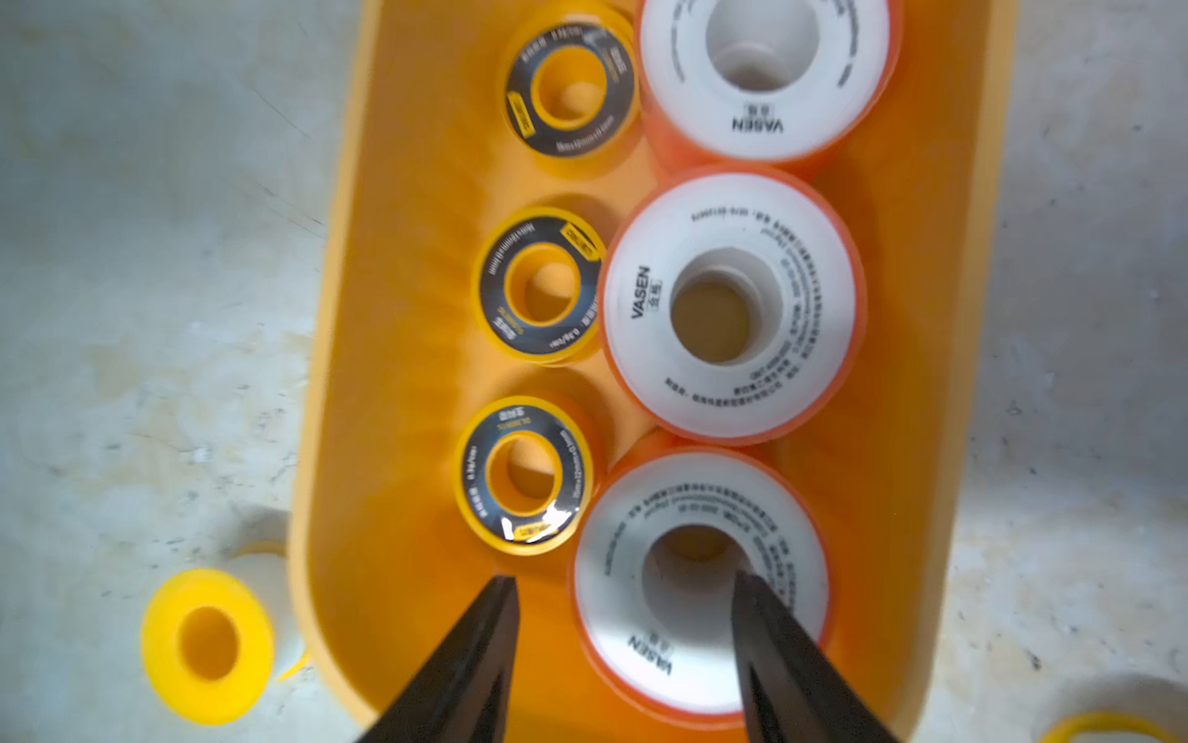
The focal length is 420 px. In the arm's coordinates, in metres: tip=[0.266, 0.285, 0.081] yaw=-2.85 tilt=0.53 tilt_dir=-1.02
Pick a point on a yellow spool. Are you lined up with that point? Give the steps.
Yellow spool: pixel (521, 522)
Spot straight below the gripper: (618, 573)
Offset right in the image ≈ -0.037 m
Offset up in the image ≈ 0.001 m
Image right, in the arm's axes = (cos(yaw), sin(yaw)) = (cos(-2.85), sin(-2.85)) = (-0.958, -0.287)
Image up, in the arm's axes = (-sin(yaw), cos(yaw)) = (0.287, -0.958)
Move = offset right × image right + offset up × image up = -0.037 × (-0.958, -0.287) + 0.001 × (0.287, -0.958) = (0.036, 0.010) m
Goal = tip + move = (0.266, 0.285) + (0.036, 0.010) = (0.302, 0.295) m
Distance to move = √(0.036² + 0.010²) = 0.037 m
Lined up (within 0.02 m)? 0.037 ≥ 0.02, so no
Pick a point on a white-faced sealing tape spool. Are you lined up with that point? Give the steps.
White-faced sealing tape spool: pixel (736, 228)
Spot straight below the gripper: (618, 573)
Offset right in the image ≈ 0.031 m
Offset up in the image ≈ 0.085 m
Image right, in the arm's axes = (cos(yaw), sin(yaw)) = (cos(-2.85), sin(-2.85)) = (-0.958, -0.287)
Image up, in the arm's axes = (-sin(yaw), cos(yaw)) = (0.287, -0.958)
Move = offset right × image right + offset up × image up = 0.031 × (-0.958, -0.287) + 0.085 × (0.287, -0.958) = (-0.005, -0.090) m
Goal = tip + move = (0.266, 0.285) + (-0.005, -0.090) = (0.261, 0.195) m
Distance to move = √((-0.005)² + (-0.090)²) = 0.090 m
Lined up (within 0.02 m)? 0.090 ≥ 0.02, so no
